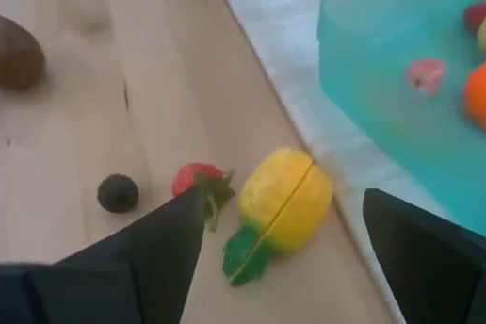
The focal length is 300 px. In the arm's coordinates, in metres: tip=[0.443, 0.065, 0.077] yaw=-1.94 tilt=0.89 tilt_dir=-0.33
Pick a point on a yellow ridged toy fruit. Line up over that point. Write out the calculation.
Yellow ridged toy fruit: at (286, 190)
Going straight down, the gripper lands at: (285, 244)
Gap right in the picture ≈ 0.000 m
Gap up in the picture ≈ 0.024 m
Picture right, in the arm's axes = (cos(yaw), sin(yaw)) = (cos(-1.94), sin(-1.94)) = (-0.361, -0.933)
Picture up, in the arm's axes = (-sin(yaw), cos(yaw)) = (0.933, -0.361)
Move = gap right × picture right + gap up × picture up = 0.000 × (-0.361, -0.933) + 0.024 × (0.933, -0.361) = (0.022, -0.009) m
Goal = tip + move = (0.443, 0.065) + (0.022, -0.009) = (0.465, 0.056) m
Length of the move = √(0.022² + (-0.009)²) = 0.024 m
Lined up before the move (within 0.02 m)? 0.024 ≥ 0.02, so no
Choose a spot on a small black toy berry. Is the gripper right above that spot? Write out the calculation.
Small black toy berry: at (117, 190)
Going straight down, the gripper lands at: (285, 244)
Gap right in the picture ≈ -0.102 m
Gap up in the picture ≈ 0.033 m
Picture right, in the arm's axes = (cos(yaw), sin(yaw)) = (cos(-1.94), sin(-1.94)) = (-0.361, -0.933)
Picture up, in the arm's axes = (-sin(yaw), cos(yaw)) = (0.933, -0.361)
Move = gap right × picture right + gap up × picture up = -0.102 × (-0.361, -0.933) + 0.033 × (0.933, -0.361) = (0.068, 0.083) m
Goal = tip + move = (0.443, 0.065) + (0.068, 0.083) = (0.511, 0.148) m
Length of the move = √(0.068² + 0.083²) = 0.107 m
Lined up (within 0.02 m)? 0.107 ≥ 0.02, so no
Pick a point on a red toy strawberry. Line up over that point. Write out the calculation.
Red toy strawberry: at (201, 174)
Going straight down, the gripper lands at: (285, 244)
Gap right in the picture ≈ -0.049 m
Gap up in the picture ≈ 0.041 m
Picture right, in the arm's axes = (cos(yaw), sin(yaw)) = (cos(-1.94), sin(-1.94)) = (-0.361, -0.933)
Picture up, in the arm's axes = (-sin(yaw), cos(yaw)) = (0.933, -0.361)
Move = gap right × picture right + gap up × picture up = -0.049 × (-0.361, -0.933) + 0.041 × (0.933, -0.361) = (0.056, 0.031) m
Goal = tip + move = (0.443, 0.065) + (0.056, 0.031) = (0.499, 0.096) m
Length of the move = √(0.056² + 0.031²) = 0.064 m
Lined up before the move (within 0.02 m)? 0.064 ≥ 0.02, so no
